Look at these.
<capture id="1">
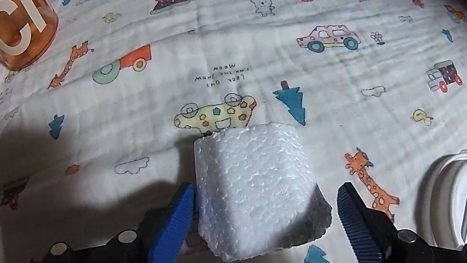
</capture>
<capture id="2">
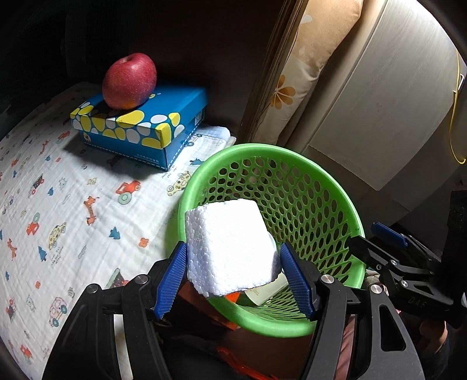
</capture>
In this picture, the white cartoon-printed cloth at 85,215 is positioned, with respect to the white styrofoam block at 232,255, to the left.
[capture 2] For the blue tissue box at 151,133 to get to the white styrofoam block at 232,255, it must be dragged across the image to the right.
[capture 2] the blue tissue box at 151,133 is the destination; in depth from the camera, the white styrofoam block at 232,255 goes farther
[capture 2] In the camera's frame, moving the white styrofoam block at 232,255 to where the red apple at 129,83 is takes 13 cm left, 18 cm up and 6 cm forward.
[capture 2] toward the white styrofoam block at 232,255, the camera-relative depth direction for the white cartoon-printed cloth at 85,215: closer
